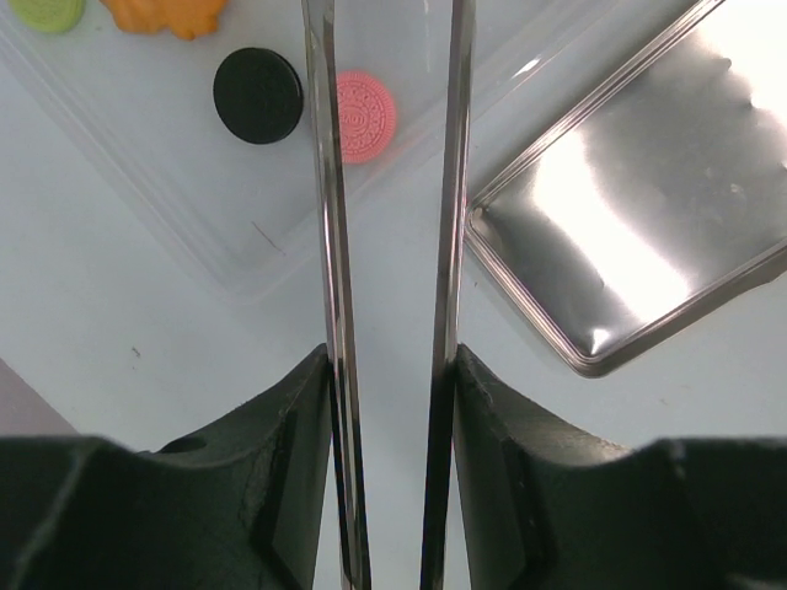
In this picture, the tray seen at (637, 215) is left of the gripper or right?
right
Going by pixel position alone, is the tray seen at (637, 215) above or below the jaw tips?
Above
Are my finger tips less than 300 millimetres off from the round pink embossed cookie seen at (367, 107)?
Yes
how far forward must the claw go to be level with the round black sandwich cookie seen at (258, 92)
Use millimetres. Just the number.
154
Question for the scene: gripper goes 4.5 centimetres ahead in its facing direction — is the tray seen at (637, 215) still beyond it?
Yes
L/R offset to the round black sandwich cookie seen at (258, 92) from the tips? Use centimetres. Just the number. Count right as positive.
-6.8
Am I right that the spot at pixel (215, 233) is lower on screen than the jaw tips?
No
